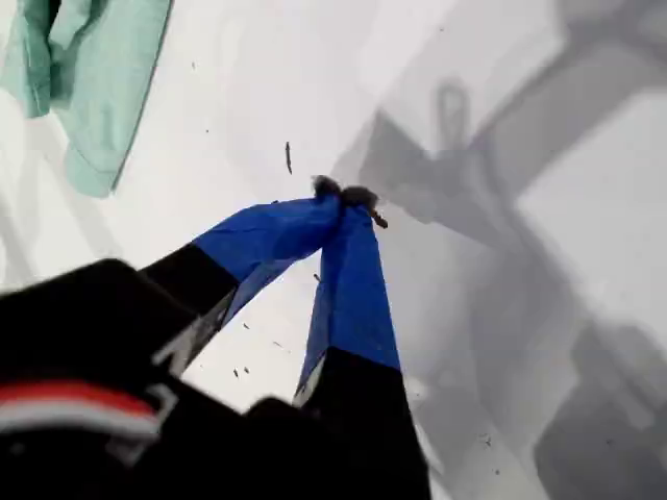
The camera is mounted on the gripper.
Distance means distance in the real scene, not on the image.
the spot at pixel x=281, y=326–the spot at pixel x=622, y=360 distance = 13 centimeters
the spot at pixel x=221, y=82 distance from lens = 20 centimeters
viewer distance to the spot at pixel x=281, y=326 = 22 centimeters
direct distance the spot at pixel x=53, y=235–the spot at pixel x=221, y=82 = 24 centimeters
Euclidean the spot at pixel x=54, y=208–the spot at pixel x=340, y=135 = 27 centimeters
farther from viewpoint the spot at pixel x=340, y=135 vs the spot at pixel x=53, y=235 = the spot at pixel x=53, y=235
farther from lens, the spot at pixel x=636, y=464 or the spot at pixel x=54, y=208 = the spot at pixel x=54, y=208
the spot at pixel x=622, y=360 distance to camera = 14 centimeters
